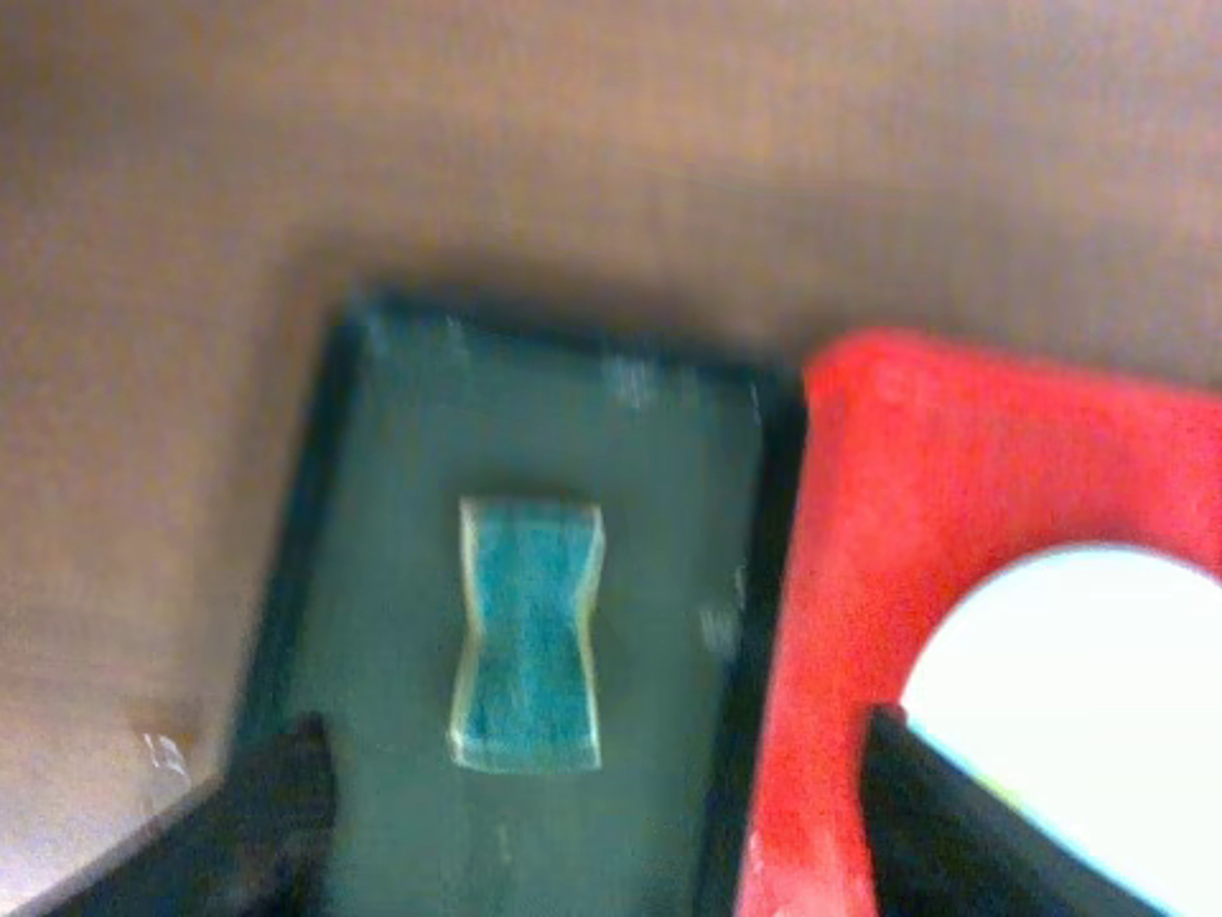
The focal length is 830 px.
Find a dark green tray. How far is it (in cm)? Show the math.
Position in the image: (474, 403)
Edge pixels: (270, 585), (766, 660)
Size in pixels = √((766 - 270)² + (660 - 585)²) = 502 px
Real size ≈ 19.1 cm
Depth = focal length · real size / size in pixels = 830 · 19.1 / 502 = 31.6 cm
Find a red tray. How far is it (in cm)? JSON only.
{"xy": [989, 457], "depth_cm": 36.5}
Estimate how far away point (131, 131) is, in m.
0.358
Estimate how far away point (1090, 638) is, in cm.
35.4
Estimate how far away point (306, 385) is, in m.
0.347
